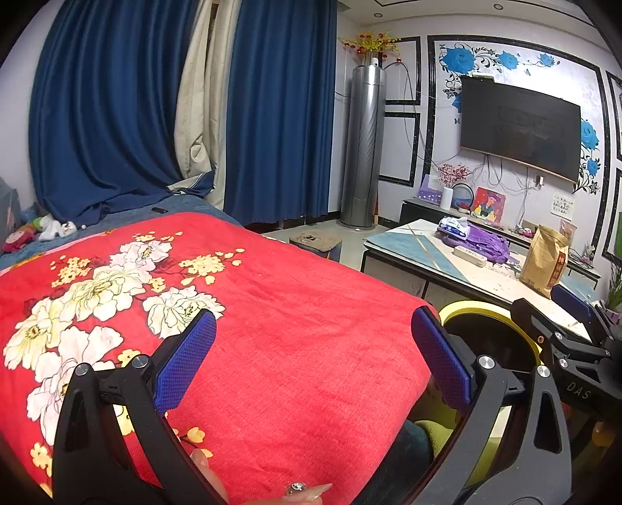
the spot at pixel (248,110) range from camera: 1.6 meters
viewer distance to the spot at pixel (388,82): 2.1 meters
viewer distance to the spot at pixel (372,128): 2.1 meters
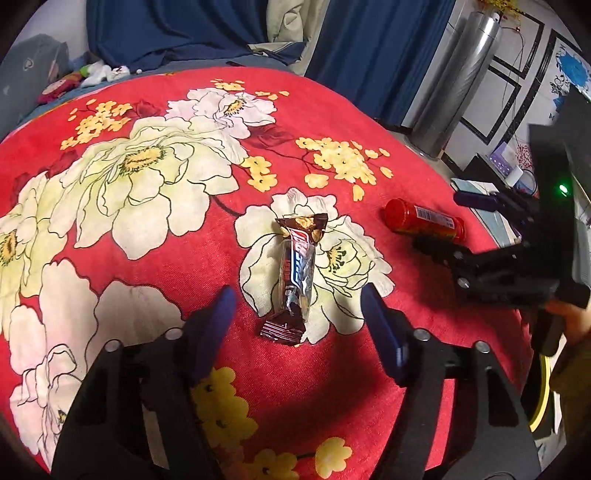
the spot at pixel (199,59) range from camera: 0.8 meters
viewer distance to the spot at pixel (272,148): 0.2 meters
viewer distance to the spot at pixel (415,194): 0.2 meters
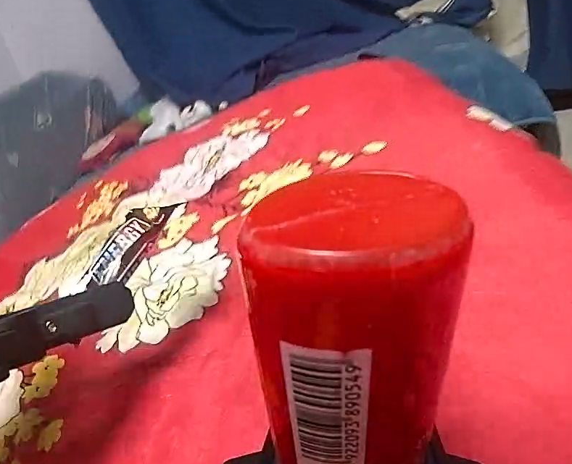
the spot at pixel (177,220) range from camera: 0.4 meters
viewer distance to the spot at pixel (369,6): 1.5 meters
viewer distance to the spot at pixel (43,198): 1.4 meters
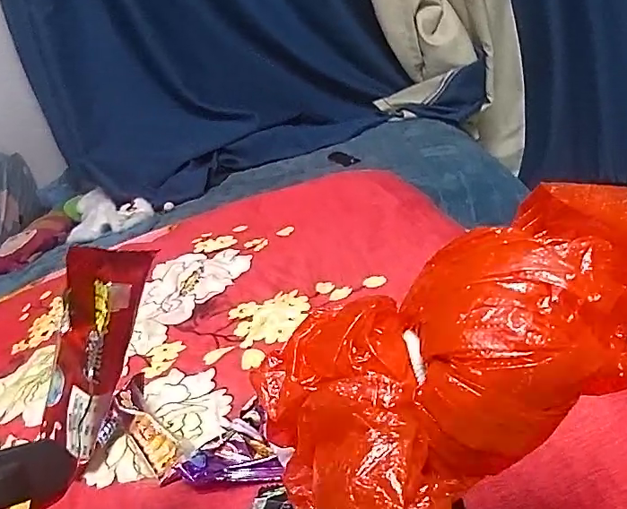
the spot at pixel (241,432) range from camera: 0.3 meters
viewer distance to the spot at pixel (544,30): 1.6 meters
viewer distance to the spot at pixel (58,71): 1.6 meters
